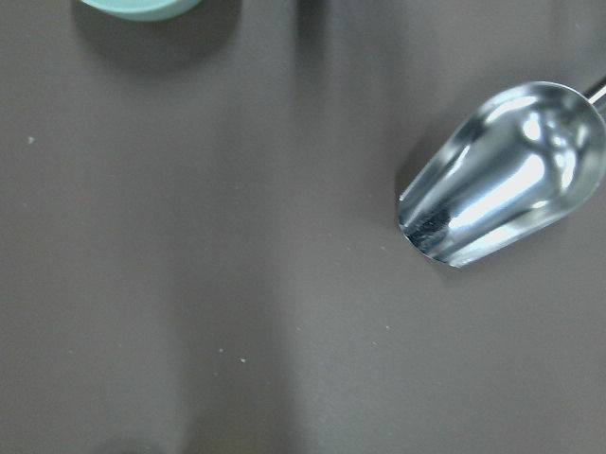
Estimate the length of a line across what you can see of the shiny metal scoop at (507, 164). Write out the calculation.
True span ~ 9.6 cm
Endpoints: (479, 107), (539, 228)
Span in the image = sqrt((539 - 479)**2 + (228 - 107)**2) = 135 px
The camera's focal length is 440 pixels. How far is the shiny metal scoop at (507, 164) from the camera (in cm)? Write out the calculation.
Depth = focal length * true span / span in the image = 440 * 9.6 / 135 = 31.3 cm
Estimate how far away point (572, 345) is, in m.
0.34
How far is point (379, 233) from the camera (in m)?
0.34
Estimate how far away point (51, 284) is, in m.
0.35
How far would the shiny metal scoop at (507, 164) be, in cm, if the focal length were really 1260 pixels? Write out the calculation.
Depth = focal length * true span / span in the image = 1260 * 9.6 / 135 = 89.6 cm
